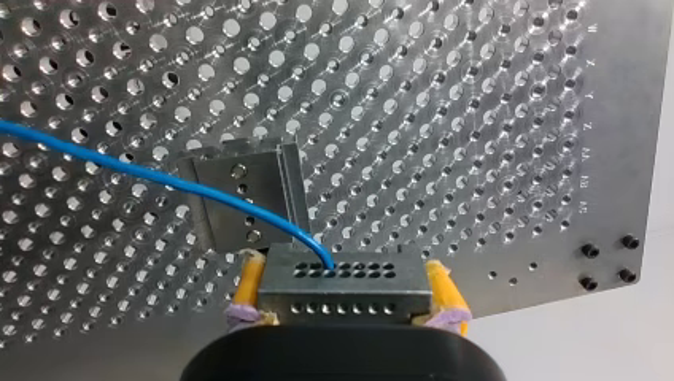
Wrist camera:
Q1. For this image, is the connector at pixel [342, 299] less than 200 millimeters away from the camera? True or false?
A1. true

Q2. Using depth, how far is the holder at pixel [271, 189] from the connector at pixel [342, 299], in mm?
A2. Best guess: 72 millimeters.

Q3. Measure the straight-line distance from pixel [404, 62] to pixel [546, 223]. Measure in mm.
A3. It comes to 155 millimeters.

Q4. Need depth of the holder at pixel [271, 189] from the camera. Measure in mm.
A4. Around 180 millimeters.

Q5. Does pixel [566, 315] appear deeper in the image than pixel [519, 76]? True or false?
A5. true

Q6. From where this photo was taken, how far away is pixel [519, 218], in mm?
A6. 332 millimeters from the camera.

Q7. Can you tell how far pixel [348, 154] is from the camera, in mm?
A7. About 298 millimeters.

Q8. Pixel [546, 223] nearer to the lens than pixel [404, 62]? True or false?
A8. false

